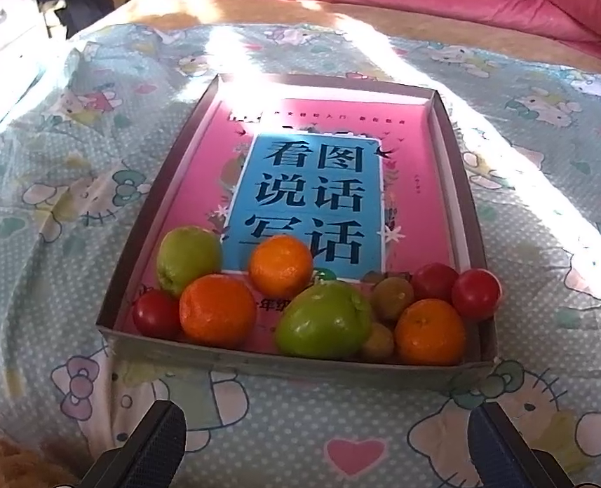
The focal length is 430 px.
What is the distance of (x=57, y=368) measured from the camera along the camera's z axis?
23.6cm

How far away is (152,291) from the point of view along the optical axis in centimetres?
24.2

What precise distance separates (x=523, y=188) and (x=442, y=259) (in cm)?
14.2

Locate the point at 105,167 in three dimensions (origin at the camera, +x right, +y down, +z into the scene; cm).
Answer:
(-18.2, -7.4, 37.3)

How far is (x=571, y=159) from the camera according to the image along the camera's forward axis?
1.324 feet

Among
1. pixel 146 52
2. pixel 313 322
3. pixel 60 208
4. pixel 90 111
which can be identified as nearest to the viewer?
pixel 313 322

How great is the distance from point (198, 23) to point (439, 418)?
2.256 feet

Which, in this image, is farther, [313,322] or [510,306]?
[510,306]

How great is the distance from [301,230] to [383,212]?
0.065 meters

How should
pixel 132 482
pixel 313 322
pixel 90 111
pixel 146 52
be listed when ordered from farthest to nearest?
pixel 146 52, pixel 90 111, pixel 313 322, pixel 132 482

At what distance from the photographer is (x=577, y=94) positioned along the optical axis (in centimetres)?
52.8

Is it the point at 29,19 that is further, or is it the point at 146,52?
the point at 29,19

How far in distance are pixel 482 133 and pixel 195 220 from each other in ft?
1.010

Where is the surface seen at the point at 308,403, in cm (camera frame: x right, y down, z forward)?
(0.4, 8.9, 23.1)

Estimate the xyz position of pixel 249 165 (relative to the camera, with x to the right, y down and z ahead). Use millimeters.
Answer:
(-43, -66, 359)

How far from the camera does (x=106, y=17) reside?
2.474 ft

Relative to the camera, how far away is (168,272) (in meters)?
0.244

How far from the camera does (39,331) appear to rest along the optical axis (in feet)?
0.818

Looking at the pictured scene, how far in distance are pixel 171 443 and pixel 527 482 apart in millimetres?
86

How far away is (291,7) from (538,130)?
505mm

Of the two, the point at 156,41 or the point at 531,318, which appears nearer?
the point at 531,318

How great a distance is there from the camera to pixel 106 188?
33.7 cm

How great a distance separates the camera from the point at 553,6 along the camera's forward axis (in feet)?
2.274
